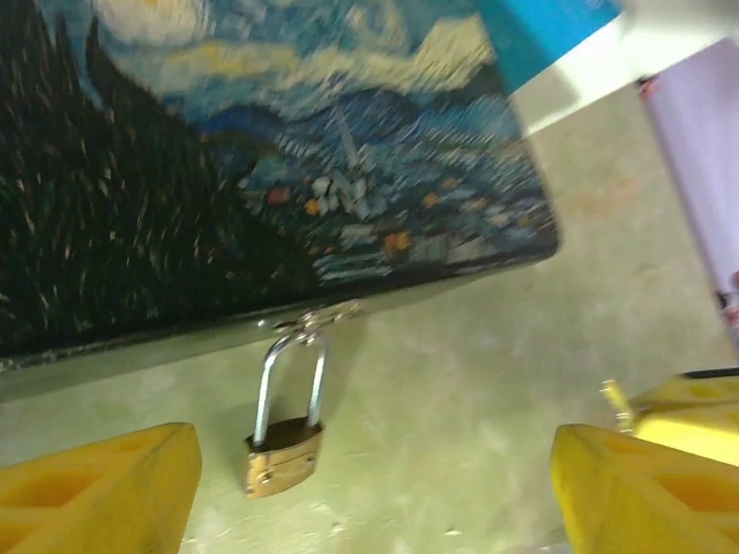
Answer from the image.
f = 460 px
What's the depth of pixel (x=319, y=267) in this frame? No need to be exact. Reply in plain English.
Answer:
The picture puts pixel (x=319, y=267) at a depth of 0.12 m.
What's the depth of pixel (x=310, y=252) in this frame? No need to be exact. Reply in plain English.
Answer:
From the viewpoint of this photo, pixel (x=310, y=252) is 0.12 m away.
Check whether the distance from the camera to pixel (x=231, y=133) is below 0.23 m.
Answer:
Yes
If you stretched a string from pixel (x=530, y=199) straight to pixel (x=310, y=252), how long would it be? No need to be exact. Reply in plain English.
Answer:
Taking depth into account, pixel (x=530, y=199) and pixel (x=310, y=252) are 0.11 m apart.
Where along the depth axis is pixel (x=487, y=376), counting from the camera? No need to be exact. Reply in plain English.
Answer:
In camera coordinates, pixel (x=487, y=376) has a depth of 0.27 m.
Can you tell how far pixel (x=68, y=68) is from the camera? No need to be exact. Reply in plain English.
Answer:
Seen from the camera, pixel (x=68, y=68) lies at a depth of 0.10 m.
